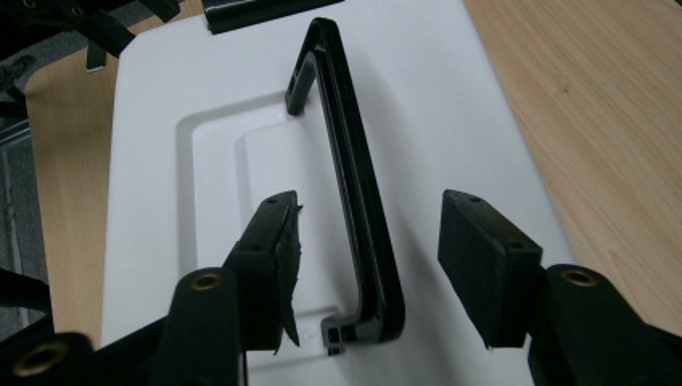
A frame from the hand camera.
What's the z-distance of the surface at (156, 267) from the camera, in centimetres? 18.1 centimetres
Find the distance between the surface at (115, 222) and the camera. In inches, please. 7.6 inches
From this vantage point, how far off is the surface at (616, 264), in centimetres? 24.5 centimetres
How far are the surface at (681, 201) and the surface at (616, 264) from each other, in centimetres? 6.9 centimetres
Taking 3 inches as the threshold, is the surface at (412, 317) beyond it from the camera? yes
